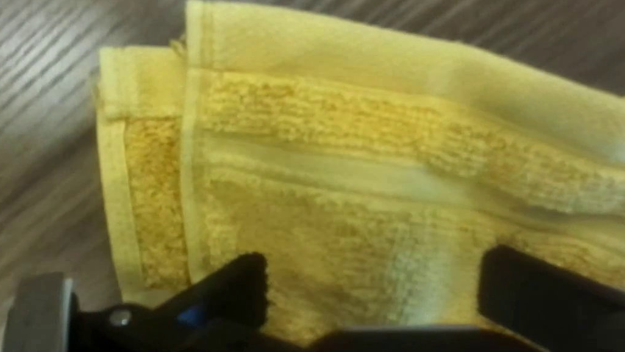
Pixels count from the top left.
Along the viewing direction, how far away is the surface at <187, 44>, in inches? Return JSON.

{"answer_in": 4.9}

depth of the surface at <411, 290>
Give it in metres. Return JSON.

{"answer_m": 0.140}

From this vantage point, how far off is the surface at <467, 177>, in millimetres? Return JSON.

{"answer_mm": 133}

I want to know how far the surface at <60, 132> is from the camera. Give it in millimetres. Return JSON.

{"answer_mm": 132}

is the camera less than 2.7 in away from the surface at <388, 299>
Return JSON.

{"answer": false}

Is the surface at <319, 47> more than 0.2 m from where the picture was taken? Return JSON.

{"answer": false}

